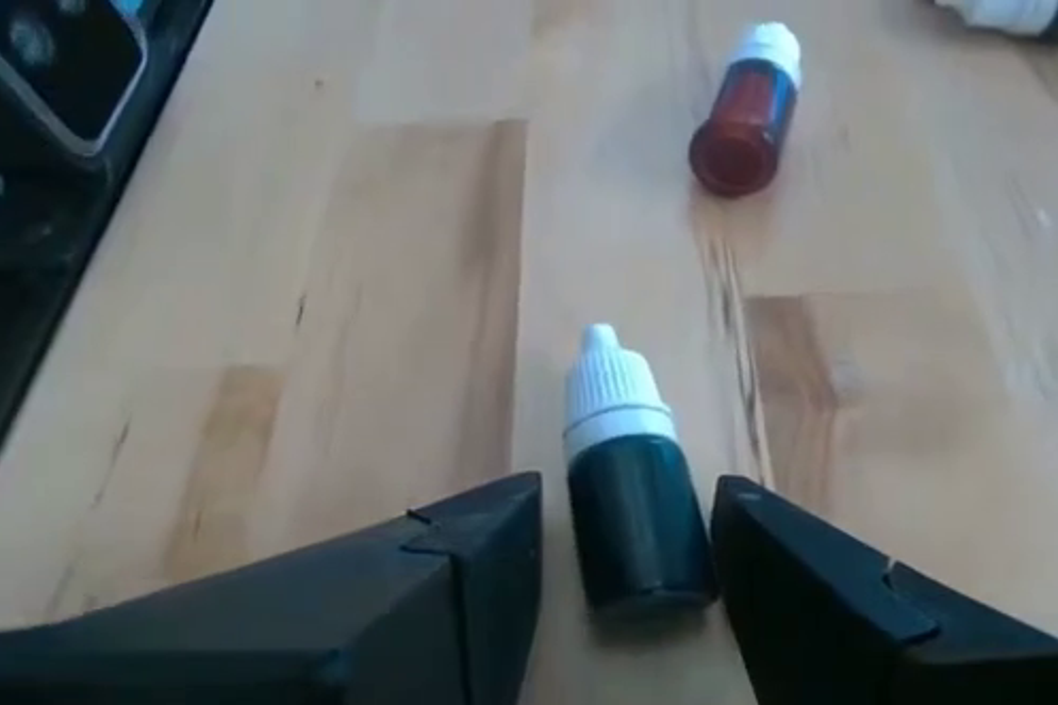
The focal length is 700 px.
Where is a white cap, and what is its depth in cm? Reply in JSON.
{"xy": [616, 392], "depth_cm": 10.2}
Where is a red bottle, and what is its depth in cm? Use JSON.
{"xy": [746, 118], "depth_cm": 12.8}
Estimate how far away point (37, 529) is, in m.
0.107
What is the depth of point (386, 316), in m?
0.125
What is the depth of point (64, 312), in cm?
12.8
